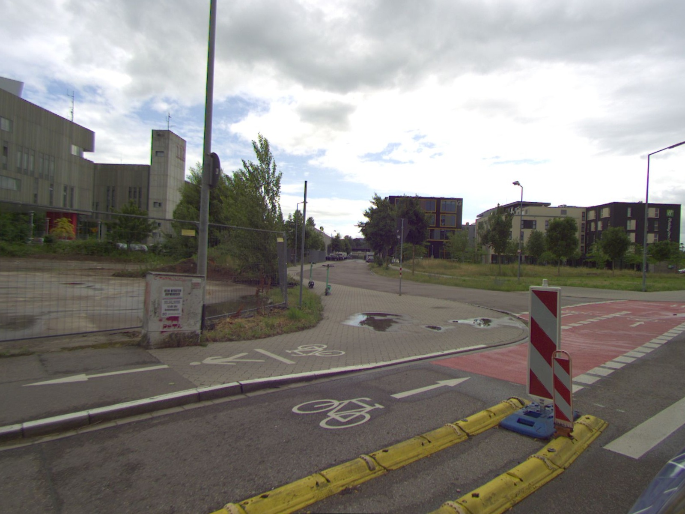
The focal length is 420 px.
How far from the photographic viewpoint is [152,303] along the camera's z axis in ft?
20.2

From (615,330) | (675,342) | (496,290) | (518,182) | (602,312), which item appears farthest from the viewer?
(518,182)

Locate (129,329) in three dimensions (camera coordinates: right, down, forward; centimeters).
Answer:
(-377, 122, 750)

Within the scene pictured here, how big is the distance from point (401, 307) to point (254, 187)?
29.0 feet

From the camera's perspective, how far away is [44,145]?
239 feet

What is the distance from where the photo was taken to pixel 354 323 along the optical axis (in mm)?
9971

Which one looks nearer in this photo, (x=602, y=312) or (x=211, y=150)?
(x=211, y=150)

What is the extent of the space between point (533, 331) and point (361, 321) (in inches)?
157

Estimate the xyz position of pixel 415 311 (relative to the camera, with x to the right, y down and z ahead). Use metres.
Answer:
(2.16, 1.55, 12.60)

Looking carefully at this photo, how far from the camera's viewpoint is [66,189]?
258ft

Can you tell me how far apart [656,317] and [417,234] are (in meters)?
20.4

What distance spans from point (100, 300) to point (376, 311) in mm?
7733

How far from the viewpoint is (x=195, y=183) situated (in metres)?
36.0

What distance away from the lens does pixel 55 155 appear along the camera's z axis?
248 feet

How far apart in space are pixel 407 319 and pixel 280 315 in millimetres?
3579

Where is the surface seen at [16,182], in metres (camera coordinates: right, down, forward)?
(-52.36, -11.51, 67.81)

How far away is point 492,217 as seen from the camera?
138 feet

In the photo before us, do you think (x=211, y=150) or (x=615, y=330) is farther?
(x=615, y=330)

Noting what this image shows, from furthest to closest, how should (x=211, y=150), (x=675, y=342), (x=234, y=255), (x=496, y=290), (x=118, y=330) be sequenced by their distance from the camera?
(x=496, y=290) → (x=234, y=255) → (x=675, y=342) → (x=118, y=330) → (x=211, y=150)

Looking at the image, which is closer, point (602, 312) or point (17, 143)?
point (602, 312)

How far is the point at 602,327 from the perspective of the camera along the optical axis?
10.9 metres

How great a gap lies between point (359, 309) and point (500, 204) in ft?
113

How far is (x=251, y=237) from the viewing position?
61.2ft
